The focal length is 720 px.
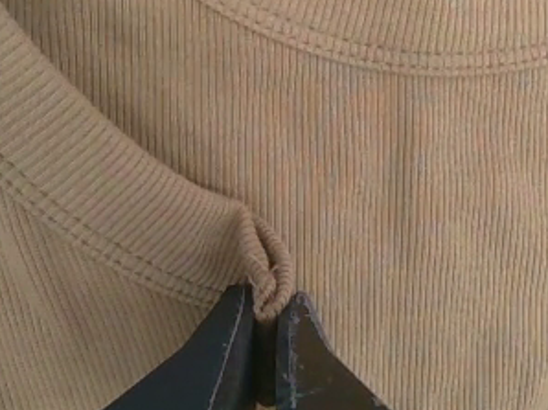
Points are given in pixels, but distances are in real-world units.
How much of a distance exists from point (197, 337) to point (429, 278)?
7.4 centimetres

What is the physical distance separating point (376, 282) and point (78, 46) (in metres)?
0.084

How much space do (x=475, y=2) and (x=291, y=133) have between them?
0.049m

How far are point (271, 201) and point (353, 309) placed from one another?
33mm

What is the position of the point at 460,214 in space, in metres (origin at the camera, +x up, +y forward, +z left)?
(-0.002, 0.166, -0.044)

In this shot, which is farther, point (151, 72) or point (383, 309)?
point (383, 309)

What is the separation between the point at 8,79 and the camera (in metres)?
0.132

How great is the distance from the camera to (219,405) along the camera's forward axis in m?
0.088

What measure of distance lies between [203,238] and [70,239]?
26 mm

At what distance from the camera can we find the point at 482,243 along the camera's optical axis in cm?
17.0

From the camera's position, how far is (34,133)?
136 mm

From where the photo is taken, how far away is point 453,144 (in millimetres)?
162

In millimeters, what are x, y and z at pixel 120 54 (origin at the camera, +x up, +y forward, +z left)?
(31, 147, 31)

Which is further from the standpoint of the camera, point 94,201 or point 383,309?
point 383,309

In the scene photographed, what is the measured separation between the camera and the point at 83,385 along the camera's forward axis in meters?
0.159

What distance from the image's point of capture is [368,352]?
0.563 ft

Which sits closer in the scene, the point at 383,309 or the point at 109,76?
the point at 109,76

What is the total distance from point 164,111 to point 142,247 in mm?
29

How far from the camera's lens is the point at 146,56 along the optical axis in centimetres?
14.7

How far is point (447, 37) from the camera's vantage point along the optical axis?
6.04 inches

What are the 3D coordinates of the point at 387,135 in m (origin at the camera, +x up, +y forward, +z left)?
(0.016, 0.159, -0.025)
